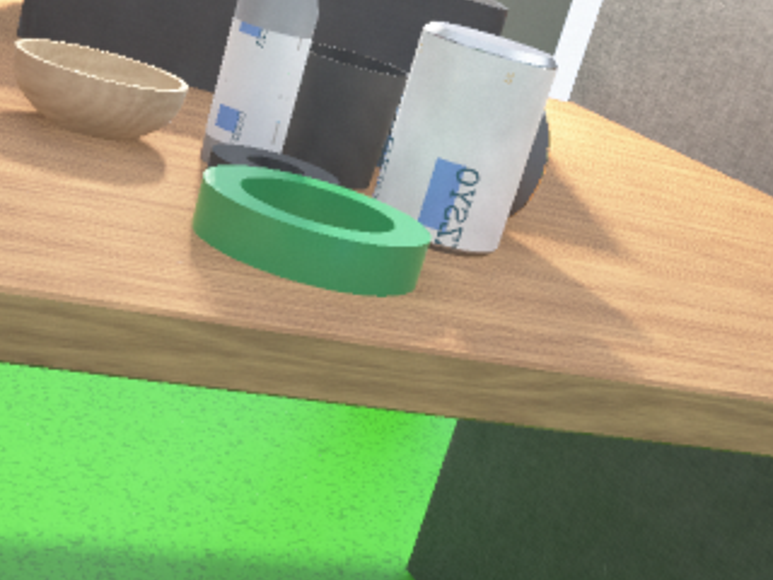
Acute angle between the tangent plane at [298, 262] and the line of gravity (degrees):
0°
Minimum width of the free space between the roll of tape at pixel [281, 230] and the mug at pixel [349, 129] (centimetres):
11.2 cm
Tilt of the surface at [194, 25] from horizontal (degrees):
90°
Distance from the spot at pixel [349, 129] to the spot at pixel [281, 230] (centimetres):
22.3 cm
